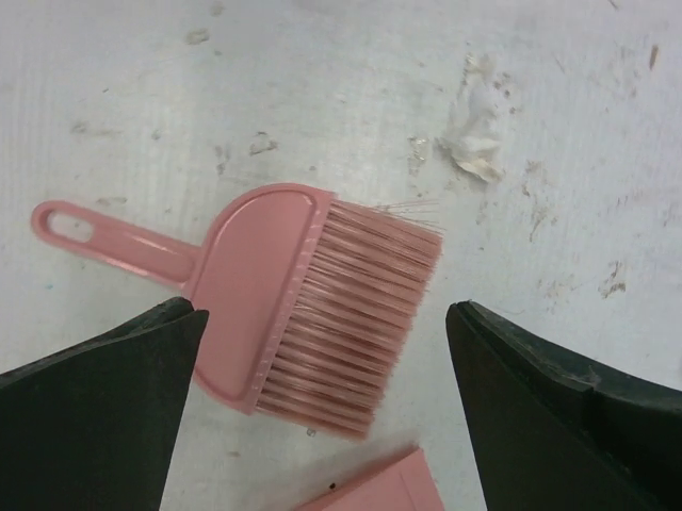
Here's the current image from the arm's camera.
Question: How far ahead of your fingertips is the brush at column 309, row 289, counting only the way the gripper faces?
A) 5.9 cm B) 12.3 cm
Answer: A)

